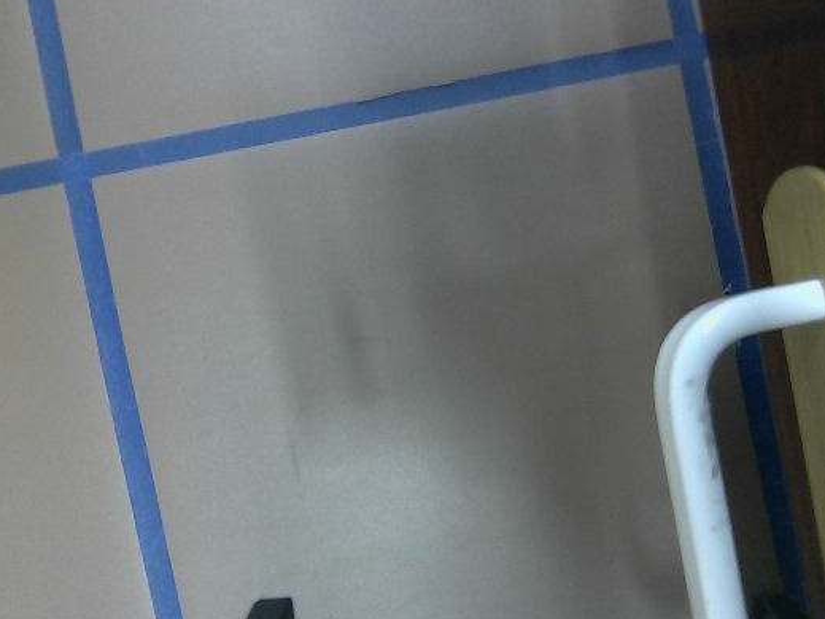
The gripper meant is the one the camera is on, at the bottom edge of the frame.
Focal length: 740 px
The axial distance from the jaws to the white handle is two centimetres.
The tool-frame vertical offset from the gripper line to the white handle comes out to five centimetres up.
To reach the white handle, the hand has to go right.
